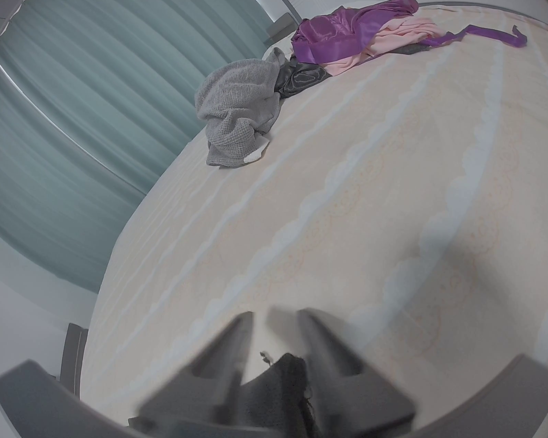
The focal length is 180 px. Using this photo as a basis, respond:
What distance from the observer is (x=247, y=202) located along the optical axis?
0.18 metres

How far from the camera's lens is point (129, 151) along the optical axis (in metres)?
1.04

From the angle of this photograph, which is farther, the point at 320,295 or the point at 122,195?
the point at 122,195

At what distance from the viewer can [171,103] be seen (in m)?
1.02

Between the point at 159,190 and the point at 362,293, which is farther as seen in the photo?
the point at 159,190

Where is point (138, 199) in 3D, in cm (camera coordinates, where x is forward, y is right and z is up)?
(125.3, -112.2, 16.9)

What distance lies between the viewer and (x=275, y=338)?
0.09m

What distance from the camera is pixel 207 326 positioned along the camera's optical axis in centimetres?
12.2

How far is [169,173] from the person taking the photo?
28.92 inches

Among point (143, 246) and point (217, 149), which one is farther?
point (143, 246)

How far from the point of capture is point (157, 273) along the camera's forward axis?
0.23 m

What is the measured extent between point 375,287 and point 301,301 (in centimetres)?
4.0

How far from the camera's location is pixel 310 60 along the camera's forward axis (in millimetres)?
252

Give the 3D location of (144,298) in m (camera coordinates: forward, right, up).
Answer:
(0.218, -0.197, -0.121)

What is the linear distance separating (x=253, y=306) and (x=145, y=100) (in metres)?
1.48

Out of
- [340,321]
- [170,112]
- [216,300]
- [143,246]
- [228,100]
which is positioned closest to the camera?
[340,321]

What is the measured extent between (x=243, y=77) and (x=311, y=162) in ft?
0.73

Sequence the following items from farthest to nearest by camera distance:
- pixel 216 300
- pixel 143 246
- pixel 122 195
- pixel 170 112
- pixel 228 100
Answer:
pixel 122 195 → pixel 170 112 → pixel 143 246 → pixel 228 100 → pixel 216 300

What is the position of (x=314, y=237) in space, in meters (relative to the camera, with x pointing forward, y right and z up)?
(0.110, 0.025, -0.011)

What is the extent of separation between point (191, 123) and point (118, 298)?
4.092 feet

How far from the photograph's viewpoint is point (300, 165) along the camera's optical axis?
0.16m

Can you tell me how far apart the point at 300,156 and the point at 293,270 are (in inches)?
4.37

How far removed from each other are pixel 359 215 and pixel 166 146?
4.811 ft
